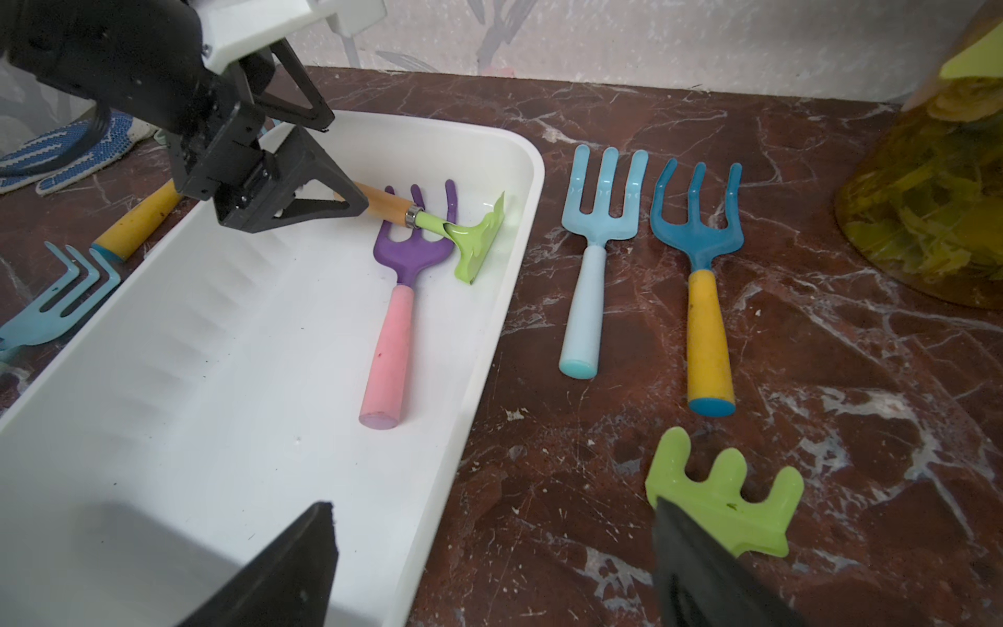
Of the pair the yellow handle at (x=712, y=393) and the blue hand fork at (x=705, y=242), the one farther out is the blue hand fork.
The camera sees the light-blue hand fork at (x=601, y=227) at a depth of three hundred five millimetres.
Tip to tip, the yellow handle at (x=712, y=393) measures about one hundred one millimetres.
